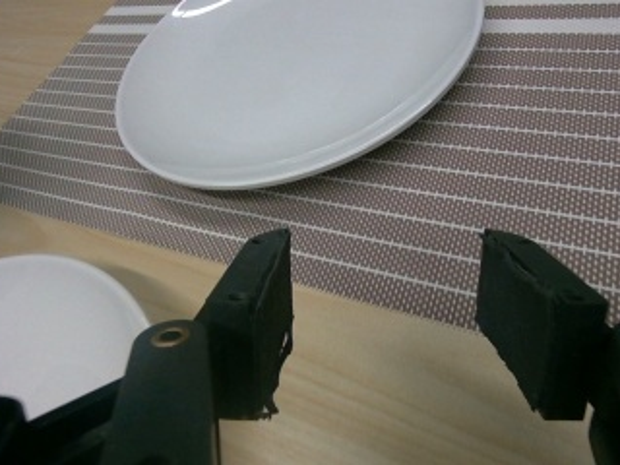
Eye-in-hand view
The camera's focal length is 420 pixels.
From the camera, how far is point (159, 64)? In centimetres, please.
26.5

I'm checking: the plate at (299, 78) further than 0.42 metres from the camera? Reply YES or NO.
NO

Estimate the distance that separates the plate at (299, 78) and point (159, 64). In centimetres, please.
9.4

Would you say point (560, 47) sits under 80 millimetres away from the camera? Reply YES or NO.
NO

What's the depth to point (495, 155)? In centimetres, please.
16.5

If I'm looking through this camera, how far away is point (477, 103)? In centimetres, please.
18.2

